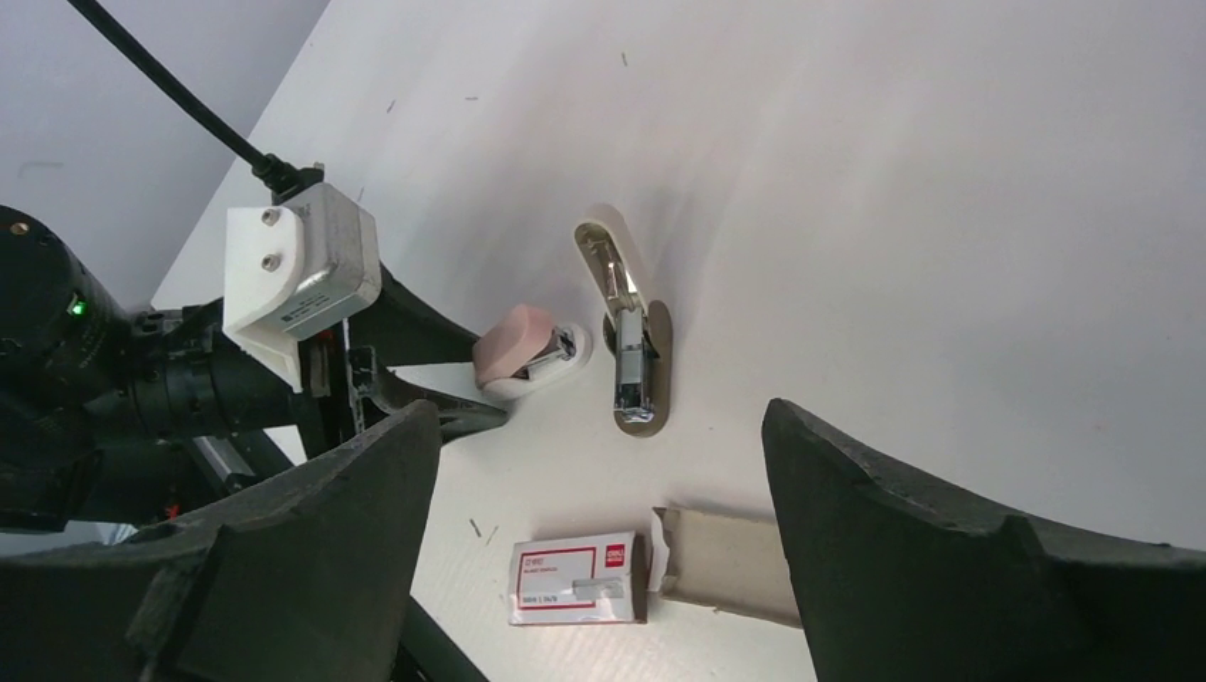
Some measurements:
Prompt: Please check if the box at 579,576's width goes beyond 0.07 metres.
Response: Nope.

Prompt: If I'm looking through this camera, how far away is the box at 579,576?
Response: 27.7 centimetres.

